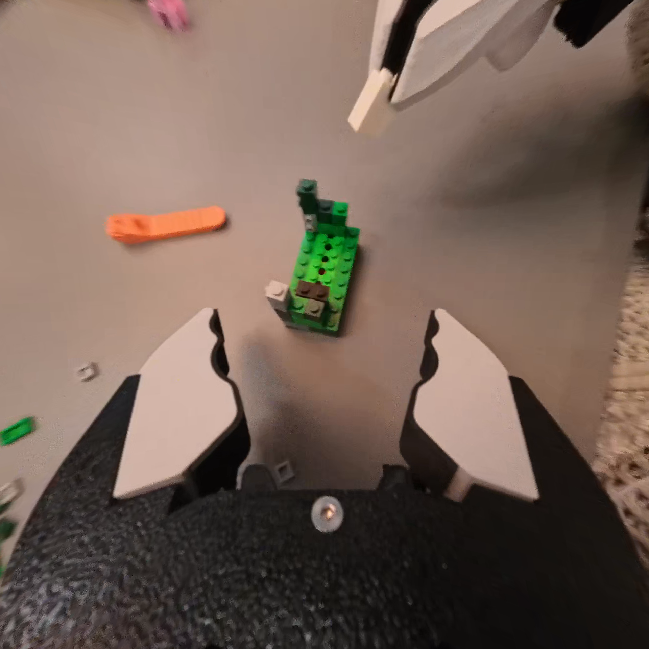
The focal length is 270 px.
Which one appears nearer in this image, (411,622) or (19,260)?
(411,622)

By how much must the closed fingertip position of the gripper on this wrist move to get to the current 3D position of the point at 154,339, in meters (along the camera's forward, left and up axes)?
(0.020, 0.102, -0.018)

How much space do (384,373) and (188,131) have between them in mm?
230

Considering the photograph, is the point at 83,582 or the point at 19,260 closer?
the point at 83,582

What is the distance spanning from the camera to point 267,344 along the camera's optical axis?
16.1cm

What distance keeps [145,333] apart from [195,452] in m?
0.130

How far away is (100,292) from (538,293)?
0.271 m

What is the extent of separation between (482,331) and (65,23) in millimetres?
441

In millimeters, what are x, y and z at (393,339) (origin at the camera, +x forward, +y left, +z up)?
(159, -40, -9)

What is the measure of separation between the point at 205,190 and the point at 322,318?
13.4 cm

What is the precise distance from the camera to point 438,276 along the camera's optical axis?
169 millimetres

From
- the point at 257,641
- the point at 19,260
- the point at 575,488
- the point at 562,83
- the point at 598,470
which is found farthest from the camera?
the point at 562,83

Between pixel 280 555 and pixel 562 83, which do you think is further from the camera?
pixel 562 83

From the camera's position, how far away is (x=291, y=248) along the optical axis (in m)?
0.178

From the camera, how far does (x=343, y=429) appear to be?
0.481 feet

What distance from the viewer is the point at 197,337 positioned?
10.1 centimetres

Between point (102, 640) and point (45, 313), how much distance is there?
8.00 inches

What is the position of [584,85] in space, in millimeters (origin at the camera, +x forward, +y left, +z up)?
(206, -197, 182)

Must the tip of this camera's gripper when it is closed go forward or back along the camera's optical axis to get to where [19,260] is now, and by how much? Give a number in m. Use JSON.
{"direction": "forward", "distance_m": 0.037}

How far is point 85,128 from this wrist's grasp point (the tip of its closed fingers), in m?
0.246

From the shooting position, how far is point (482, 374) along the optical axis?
0.282ft

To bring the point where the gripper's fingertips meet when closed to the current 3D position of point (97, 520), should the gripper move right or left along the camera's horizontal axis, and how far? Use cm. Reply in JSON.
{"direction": "left", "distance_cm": 4.4}

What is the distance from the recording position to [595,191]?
0.181 metres

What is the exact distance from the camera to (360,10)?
24.0 centimetres

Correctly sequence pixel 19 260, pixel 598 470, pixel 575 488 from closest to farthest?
pixel 575 488 → pixel 598 470 → pixel 19 260

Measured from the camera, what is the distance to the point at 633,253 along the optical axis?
0.176 meters

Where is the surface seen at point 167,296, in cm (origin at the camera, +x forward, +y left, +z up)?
(17.1, 9.9, 1.8)
